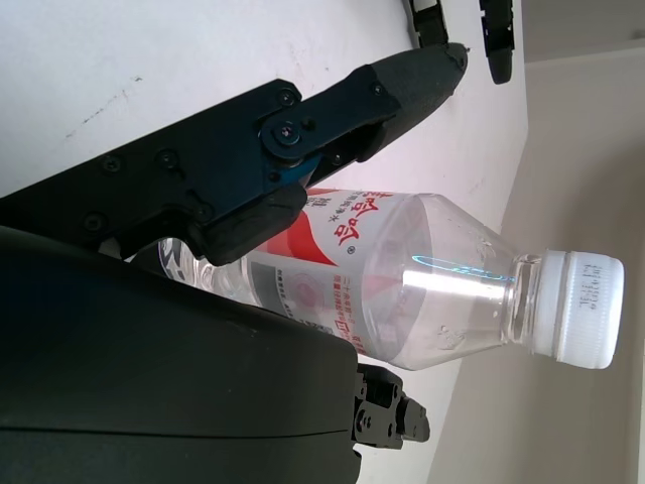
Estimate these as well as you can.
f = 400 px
**Of the surface at (136, 134) and the surface at (302, 14), which sits deeper in the scene?**
I'd go with the surface at (302, 14).

**What distance is the surface at (211, 360) from the camera at (cm)?**
Around 6.3 cm.

**How far does the surface at (136, 134) sit from the surface at (211, 360) (cm)?**
~13.5 cm

